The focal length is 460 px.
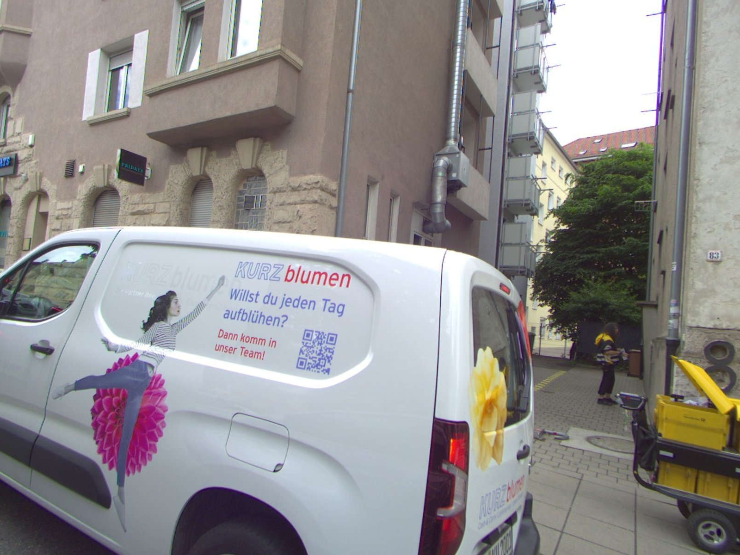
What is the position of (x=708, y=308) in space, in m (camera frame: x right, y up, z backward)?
(3.55, -0.31, -4.97)

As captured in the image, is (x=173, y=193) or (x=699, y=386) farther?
(x=173, y=193)

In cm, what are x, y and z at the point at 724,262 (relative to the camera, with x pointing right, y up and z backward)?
(366, 14, -492)

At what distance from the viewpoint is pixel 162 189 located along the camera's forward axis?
9.80 m

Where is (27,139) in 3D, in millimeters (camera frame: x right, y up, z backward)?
(-10086, 3916, -13074)

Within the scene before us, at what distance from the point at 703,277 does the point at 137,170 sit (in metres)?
10.1

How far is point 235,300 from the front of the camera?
1985 millimetres

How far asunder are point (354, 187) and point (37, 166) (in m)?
10.2

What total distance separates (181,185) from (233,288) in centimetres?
843

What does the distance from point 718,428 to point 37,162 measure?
51.9 feet

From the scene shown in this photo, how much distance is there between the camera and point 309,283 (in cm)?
175

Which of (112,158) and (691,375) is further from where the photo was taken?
(112,158)

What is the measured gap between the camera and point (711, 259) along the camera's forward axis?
501 centimetres

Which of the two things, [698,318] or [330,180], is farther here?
[330,180]

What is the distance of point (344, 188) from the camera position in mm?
8022

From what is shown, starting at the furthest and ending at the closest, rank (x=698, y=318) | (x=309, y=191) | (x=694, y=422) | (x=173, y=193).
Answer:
1. (x=173, y=193)
2. (x=309, y=191)
3. (x=698, y=318)
4. (x=694, y=422)

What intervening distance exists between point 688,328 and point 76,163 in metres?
13.4

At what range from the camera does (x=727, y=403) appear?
3.80 meters

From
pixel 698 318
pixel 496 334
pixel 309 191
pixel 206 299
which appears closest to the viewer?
pixel 496 334

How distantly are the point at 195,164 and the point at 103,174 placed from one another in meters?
3.38

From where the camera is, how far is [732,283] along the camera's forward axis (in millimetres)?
4900

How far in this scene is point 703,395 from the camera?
4365mm

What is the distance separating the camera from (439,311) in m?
1.43
